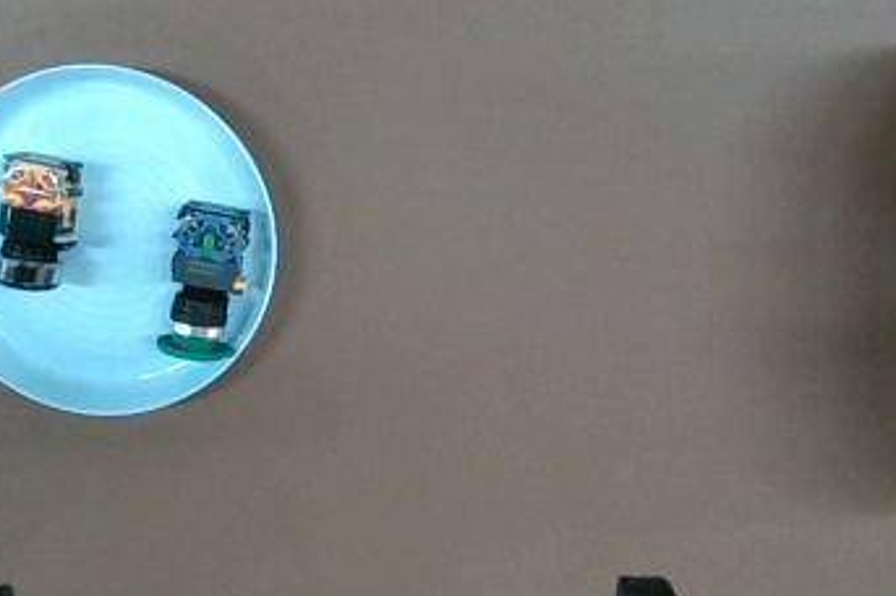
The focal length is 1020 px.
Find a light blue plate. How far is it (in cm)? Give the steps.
Location: (74, 348)
Endpoints: (97, 66), (97, 414)
Span in pixels = 414 − 66 = 348 px
True span ≈ 18.3 cm
Depth = focal length × true span / span in pixels = 1020 × 18.3 / 348 = 53.6 cm
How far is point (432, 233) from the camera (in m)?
0.54
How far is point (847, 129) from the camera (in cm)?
52.2
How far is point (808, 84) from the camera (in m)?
0.52
